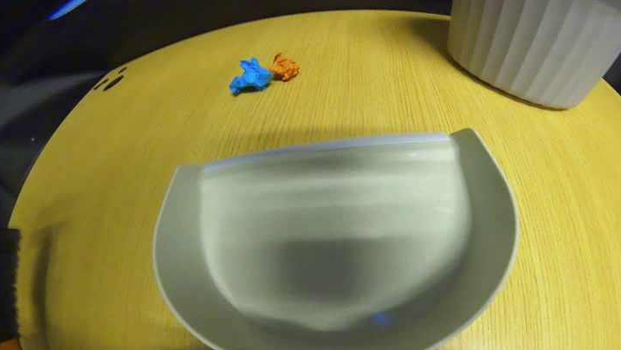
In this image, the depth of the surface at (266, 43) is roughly 0.357 m.
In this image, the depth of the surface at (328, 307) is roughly 0.134 m.
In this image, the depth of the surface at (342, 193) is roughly 0.172 m.
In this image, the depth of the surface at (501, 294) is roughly 0.119 m.
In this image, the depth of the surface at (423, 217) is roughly 0.152 m.
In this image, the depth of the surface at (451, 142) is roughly 0.169 m.
